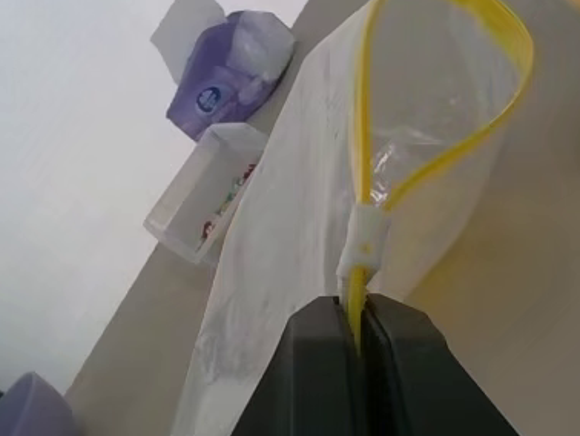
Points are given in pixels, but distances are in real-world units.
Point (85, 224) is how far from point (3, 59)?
Approximately 8.6 in.

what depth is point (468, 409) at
Approximately 2.6 in.

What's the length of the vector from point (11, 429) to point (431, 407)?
Approximately 19.8 in.

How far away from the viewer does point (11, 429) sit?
Approximately 18.9 in.

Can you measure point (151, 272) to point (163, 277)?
Approximately 1.9 in.

